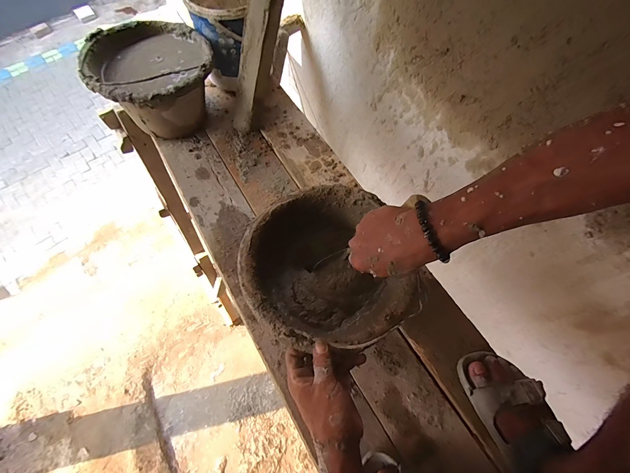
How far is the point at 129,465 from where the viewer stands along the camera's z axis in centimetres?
201.6

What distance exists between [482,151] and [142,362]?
2665 mm

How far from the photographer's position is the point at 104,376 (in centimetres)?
225.9

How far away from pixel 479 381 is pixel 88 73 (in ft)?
2.92

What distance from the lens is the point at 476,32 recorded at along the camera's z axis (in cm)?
57.9

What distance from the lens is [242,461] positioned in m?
2.12

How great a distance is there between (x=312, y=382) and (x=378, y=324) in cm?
11.0

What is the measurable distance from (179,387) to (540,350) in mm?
2406

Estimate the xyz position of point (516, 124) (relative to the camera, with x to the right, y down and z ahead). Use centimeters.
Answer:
(41.1, -22.8, 60.2)

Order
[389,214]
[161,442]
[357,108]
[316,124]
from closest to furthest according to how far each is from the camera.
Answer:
[389,214] < [357,108] < [316,124] < [161,442]

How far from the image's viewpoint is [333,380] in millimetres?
338

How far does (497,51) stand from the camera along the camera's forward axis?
1.851 ft

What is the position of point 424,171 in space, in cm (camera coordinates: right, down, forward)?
(33.6, -19.8, 90.4)

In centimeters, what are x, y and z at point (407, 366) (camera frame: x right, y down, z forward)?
(16.2, 22.7, 51.7)

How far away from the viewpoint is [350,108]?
106.1cm

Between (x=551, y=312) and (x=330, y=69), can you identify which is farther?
(x=330, y=69)

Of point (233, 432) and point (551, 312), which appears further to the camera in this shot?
point (233, 432)

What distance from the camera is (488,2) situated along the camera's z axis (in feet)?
1.76

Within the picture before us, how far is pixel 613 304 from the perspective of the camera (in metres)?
0.62

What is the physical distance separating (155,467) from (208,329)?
37.06 inches

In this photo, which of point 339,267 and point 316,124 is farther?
point 316,124

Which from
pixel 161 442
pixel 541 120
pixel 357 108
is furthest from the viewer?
pixel 161 442

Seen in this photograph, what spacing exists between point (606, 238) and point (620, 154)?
50.6 centimetres
